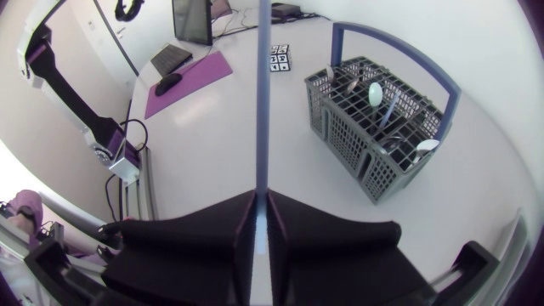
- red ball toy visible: No.
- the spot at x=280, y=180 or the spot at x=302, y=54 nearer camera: spot at x=280, y=180
